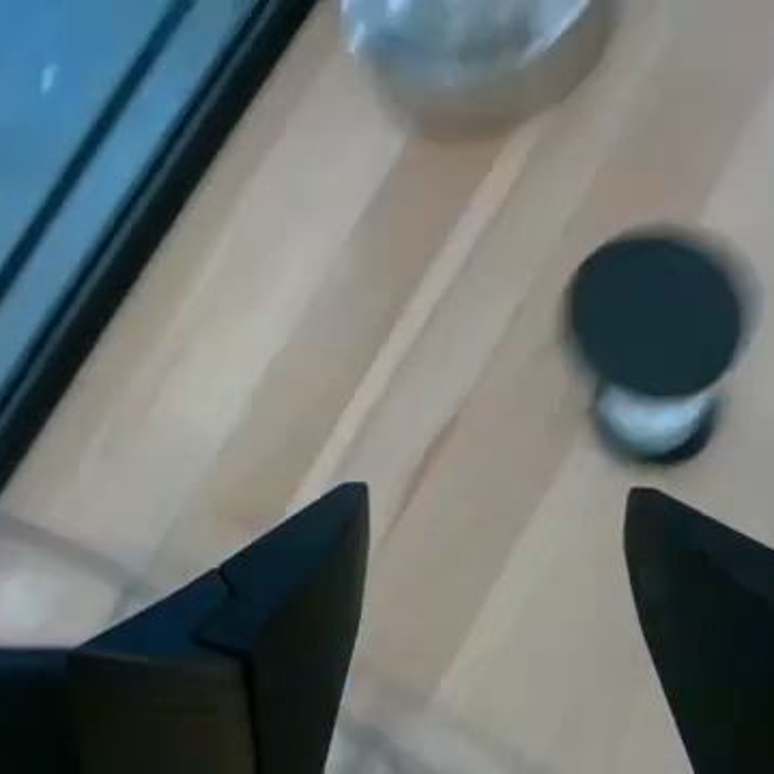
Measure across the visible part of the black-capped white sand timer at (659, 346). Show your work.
True span ≈ 4.0 cm
Endpoints: (587, 369), (747, 318)
Span in pixels = √((747 − 587)² + (369 − 318)²) = 168 px
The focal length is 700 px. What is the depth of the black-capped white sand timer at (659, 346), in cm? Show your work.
Depth = focal length × true span ÷ span in pixels = 700 × 4.0 ÷ 168 = 16.7 cm
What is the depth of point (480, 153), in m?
0.325
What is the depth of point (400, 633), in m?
0.272
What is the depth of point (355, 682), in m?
0.272
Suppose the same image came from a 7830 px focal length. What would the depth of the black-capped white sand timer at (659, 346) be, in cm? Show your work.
Depth = focal length × true span ÷ span in pixels = 7830 × 4.0 ÷ 168 = 186.4 cm
